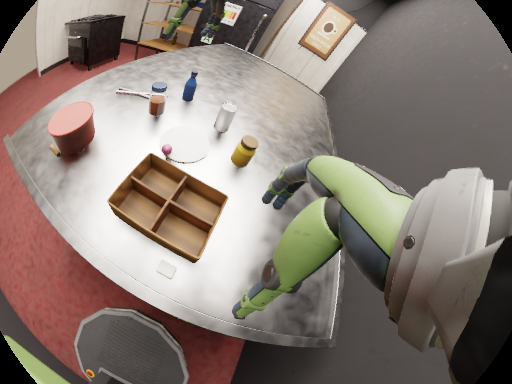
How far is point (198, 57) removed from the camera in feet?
3.047

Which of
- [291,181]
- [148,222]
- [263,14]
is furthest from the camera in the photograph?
[263,14]

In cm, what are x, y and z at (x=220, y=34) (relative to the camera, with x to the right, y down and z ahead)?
(-40.3, -178.8, 139.4)

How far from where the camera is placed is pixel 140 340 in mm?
491

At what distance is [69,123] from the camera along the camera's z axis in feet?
0.790

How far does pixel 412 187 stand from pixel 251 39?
189.7 cm

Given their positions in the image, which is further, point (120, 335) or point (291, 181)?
point (120, 335)

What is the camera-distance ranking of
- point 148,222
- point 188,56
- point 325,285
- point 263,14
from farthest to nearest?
point 263,14
point 188,56
point 325,285
point 148,222

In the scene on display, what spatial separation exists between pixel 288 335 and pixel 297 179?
0.373m

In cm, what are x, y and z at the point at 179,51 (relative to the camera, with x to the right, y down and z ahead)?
(-54.9, -100.9, 89.0)

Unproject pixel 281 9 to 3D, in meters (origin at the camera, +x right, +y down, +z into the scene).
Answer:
(0.276, -1.974, 1.142)

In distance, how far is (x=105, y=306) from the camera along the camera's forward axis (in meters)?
0.627

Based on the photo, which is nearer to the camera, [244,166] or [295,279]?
[295,279]

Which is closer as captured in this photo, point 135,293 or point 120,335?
point 135,293

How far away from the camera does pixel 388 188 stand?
0.187ft

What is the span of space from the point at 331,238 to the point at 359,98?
1610 mm

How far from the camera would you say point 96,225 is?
0.262 metres

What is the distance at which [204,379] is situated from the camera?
62.7 centimetres

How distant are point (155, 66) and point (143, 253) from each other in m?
0.936

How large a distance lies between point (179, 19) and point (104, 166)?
1.247 ft

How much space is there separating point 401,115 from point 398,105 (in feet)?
0.341

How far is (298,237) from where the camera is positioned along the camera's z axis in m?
0.082

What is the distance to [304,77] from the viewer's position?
100.27 inches
